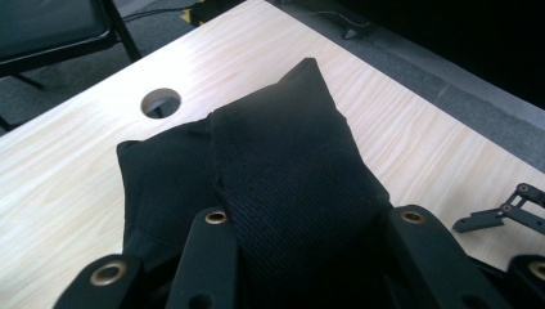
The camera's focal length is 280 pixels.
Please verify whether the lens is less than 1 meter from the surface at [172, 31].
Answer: No.
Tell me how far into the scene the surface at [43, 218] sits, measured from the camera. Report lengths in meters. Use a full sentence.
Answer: From the lens, the surface at [43, 218] is about 0.273 meters away.
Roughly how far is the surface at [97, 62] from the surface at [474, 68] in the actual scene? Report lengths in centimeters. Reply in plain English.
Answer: Straight-line distance, the surface at [97, 62] to the surface at [474, 68]: 163.9 centimeters.
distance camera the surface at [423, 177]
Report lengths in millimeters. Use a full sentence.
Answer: From where the picture was taken, the surface at [423, 177] is about 315 millimeters away.
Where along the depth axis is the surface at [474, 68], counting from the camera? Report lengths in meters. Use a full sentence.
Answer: In this image, the depth of the surface at [474, 68] is roughly 1.124 meters.
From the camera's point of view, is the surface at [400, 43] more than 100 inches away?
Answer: No.
